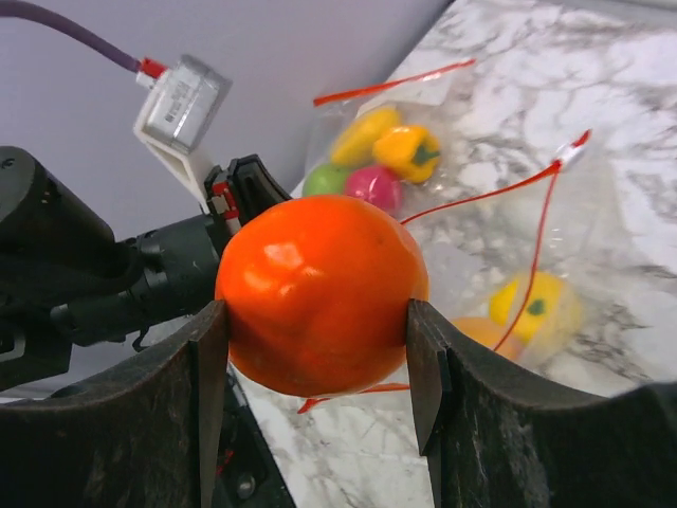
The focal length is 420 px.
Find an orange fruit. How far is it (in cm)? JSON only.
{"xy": [318, 279], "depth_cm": 12.8}
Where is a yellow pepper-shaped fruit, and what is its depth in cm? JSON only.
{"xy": [407, 148], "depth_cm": 52.9}
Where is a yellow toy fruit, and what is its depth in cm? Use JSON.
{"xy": [553, 311], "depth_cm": 36.1}
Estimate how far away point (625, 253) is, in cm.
40.6
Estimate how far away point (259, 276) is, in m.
0.13
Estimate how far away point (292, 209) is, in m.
0.14
